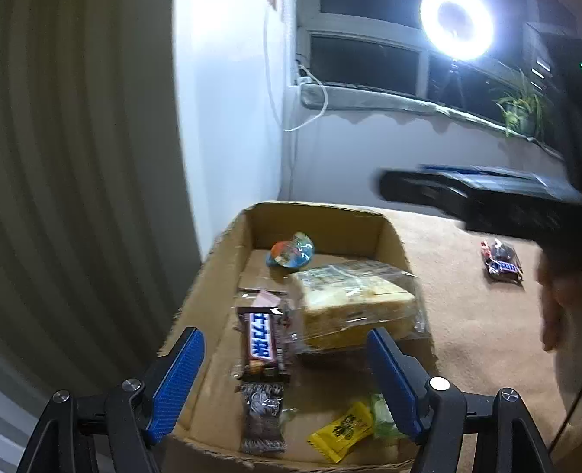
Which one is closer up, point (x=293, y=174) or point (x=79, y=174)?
point (x=79, y=174)

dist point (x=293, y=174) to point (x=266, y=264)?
~590 millimetres

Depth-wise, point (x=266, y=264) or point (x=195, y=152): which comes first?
point (x=195, y=152)

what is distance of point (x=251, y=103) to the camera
~367 millimetres

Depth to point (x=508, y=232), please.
~84 millimetres

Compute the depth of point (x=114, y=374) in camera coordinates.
~245 millimetres

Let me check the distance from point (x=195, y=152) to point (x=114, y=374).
~282 millimetres

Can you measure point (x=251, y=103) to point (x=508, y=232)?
~376 millimetres

